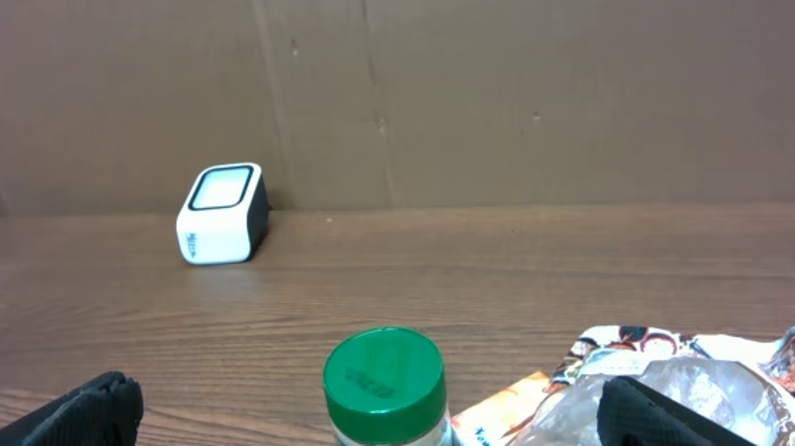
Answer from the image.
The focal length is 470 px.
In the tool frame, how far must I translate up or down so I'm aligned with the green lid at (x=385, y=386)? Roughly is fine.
0.10 m down
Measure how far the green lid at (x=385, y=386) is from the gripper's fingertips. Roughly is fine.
0.15 m
